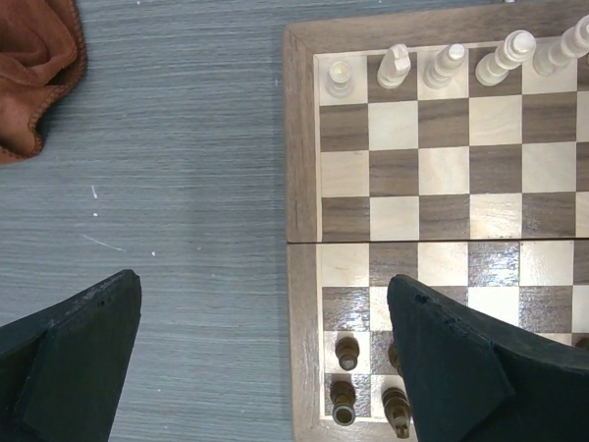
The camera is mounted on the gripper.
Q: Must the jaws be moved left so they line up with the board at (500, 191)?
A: No
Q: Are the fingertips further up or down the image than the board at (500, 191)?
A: Down
